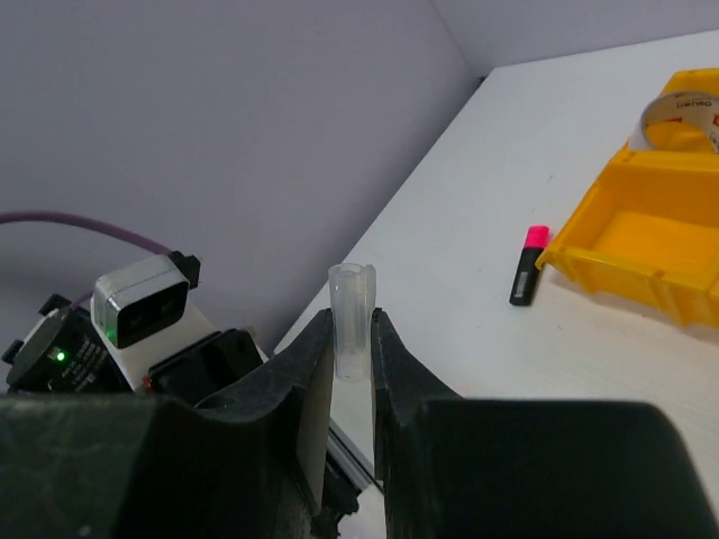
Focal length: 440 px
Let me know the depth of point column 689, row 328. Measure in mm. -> 375 mm
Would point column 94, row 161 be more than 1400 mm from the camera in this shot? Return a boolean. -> false
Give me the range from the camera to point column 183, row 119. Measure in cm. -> 65.2 cm
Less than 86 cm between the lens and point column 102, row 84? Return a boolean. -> true
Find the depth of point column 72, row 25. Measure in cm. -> 55.7 cm
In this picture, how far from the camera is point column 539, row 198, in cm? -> 58.3 cm
